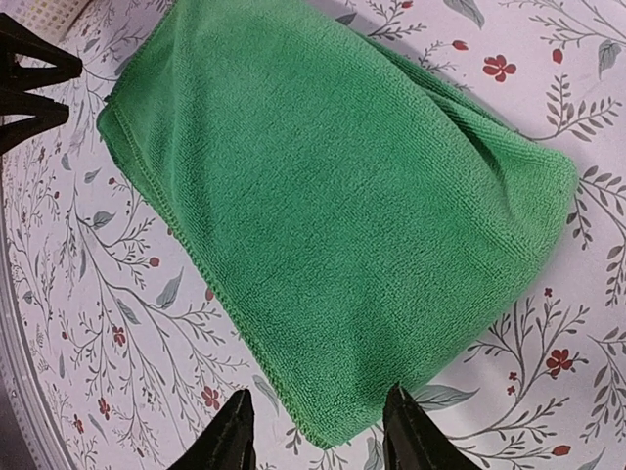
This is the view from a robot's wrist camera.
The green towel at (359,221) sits 0.14 m from the camera.
